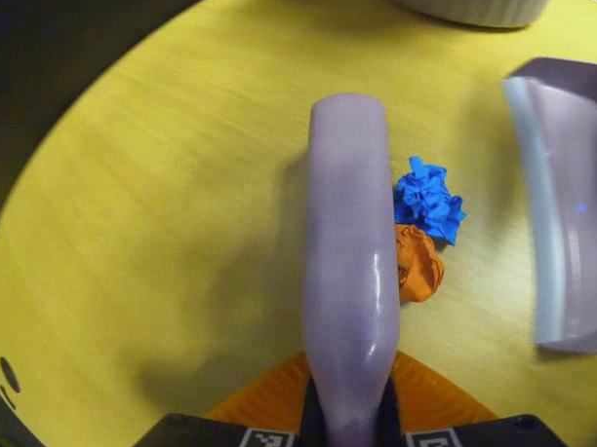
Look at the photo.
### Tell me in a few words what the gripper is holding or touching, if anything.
A long, smooth, pale purple object

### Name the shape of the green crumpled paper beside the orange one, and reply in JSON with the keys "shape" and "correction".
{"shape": "irregular crumpled ball", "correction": "The crumpled paper beside the orange one is blue, not green."}

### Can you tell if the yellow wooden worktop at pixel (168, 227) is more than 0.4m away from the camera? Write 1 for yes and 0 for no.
0

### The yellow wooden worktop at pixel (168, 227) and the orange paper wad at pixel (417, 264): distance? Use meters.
0.155m.

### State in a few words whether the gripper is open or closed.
Closed around an object

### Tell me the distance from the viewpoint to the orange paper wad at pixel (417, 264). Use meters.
0.129m.

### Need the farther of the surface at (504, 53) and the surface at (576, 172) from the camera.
The surface at (504, 53).

